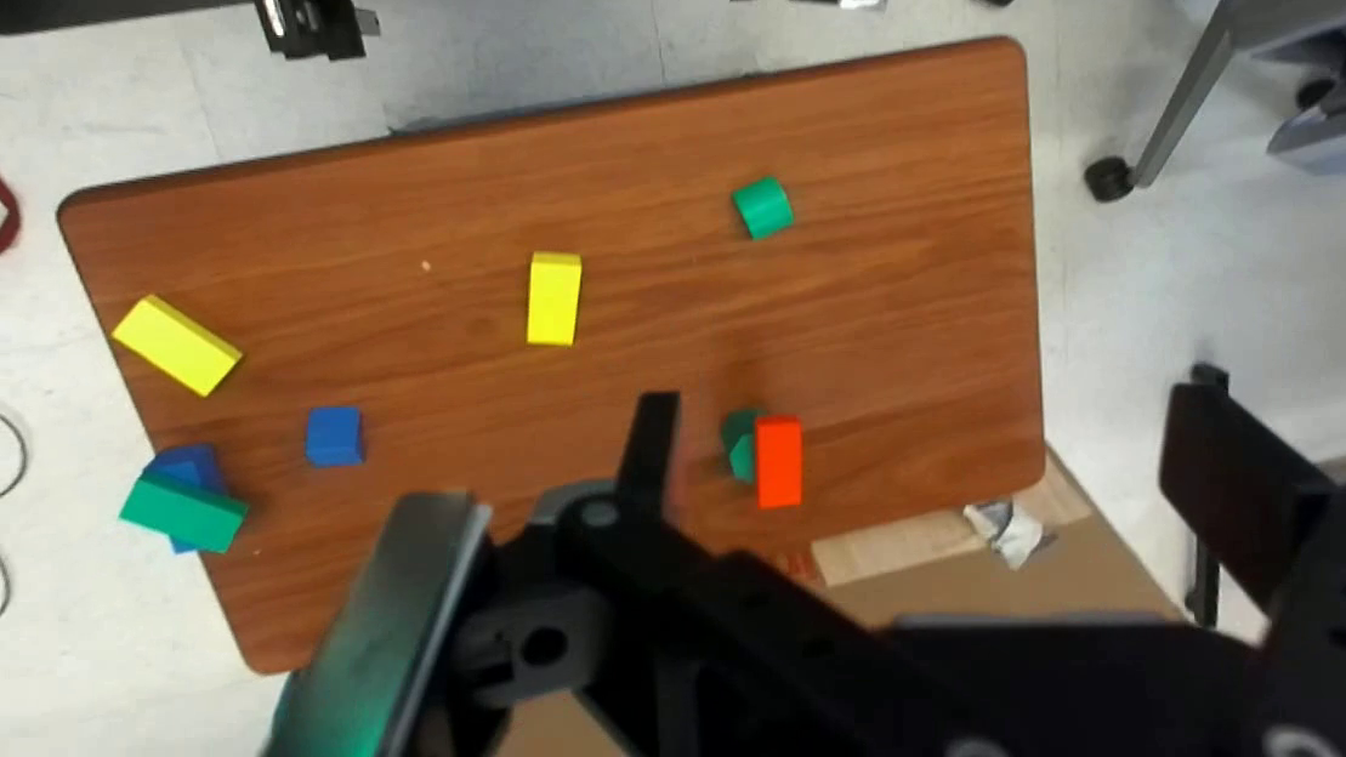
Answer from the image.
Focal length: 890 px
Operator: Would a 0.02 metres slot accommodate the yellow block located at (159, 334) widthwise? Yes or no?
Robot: No.
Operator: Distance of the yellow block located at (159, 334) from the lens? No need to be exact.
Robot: About 52 centimetres from the camera.
